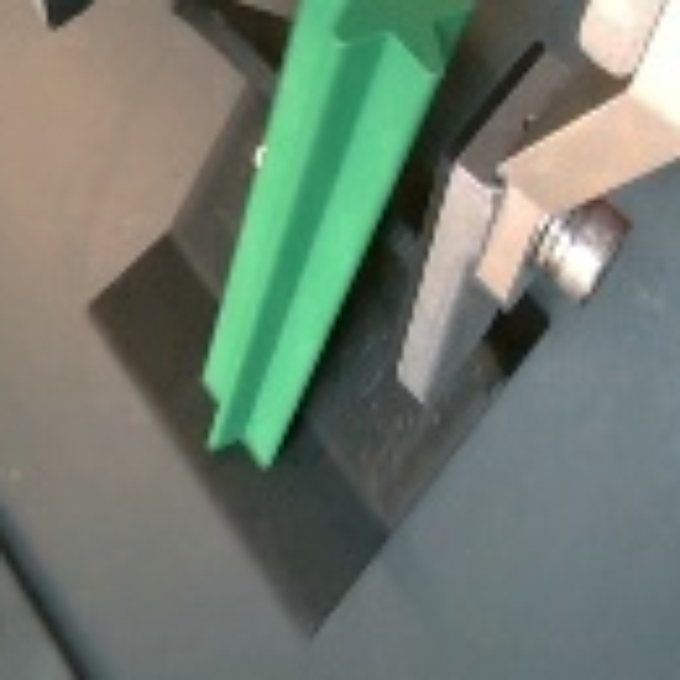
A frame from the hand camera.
Depth of the spot at pixel x=358, y=326 from the viewer?
28.9 centimetres, roughly.
Give the 3D distance separating the spot at pixel x=91, y=436 and the spot at pixel x=410, y=112.
Approximately 22.3 centimetres.
From where this photo was taken, how far away is the spot at pixel x=201, y=457?
It's 28.6 centimetres away.
Please tell me the depth of the spot at pixel x=499, y=457 as seen from the camera.
I'd say 28.5 centimetres.
